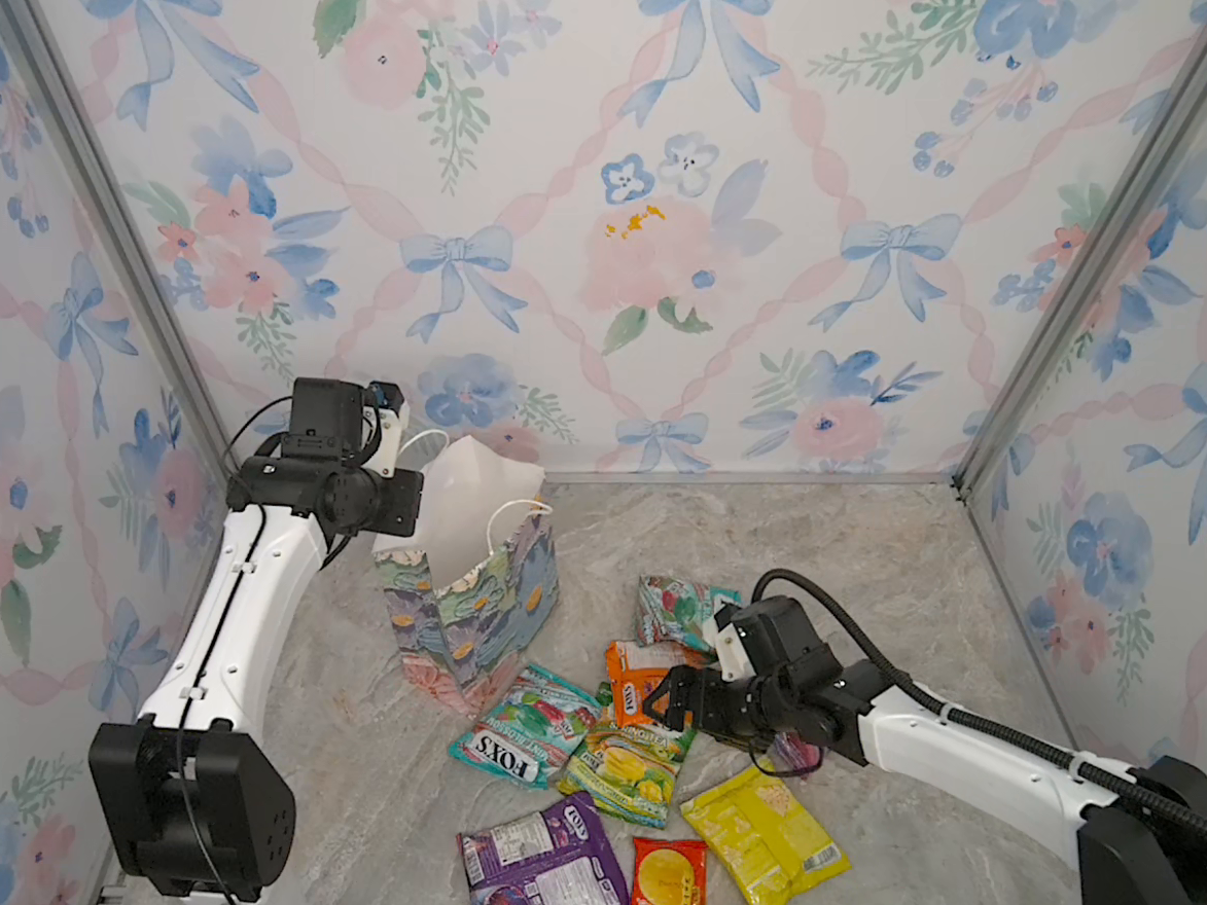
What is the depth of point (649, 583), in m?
1.068
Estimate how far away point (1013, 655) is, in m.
1.035
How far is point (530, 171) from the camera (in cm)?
90.8
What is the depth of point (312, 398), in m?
0.637
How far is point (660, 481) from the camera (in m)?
1.244
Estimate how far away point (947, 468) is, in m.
1.262
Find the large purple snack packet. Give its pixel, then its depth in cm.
(536, 874), 82.0 cm
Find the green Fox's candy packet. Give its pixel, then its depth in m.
(533, 735), 0.914 m
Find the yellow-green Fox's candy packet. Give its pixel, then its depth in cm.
(628, 773), 88.8 cm
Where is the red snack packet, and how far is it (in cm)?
(669, 877), 83.5 cm
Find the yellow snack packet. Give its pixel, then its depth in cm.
(779, 848), 83.9 cm
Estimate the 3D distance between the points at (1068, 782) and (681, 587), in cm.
60.6
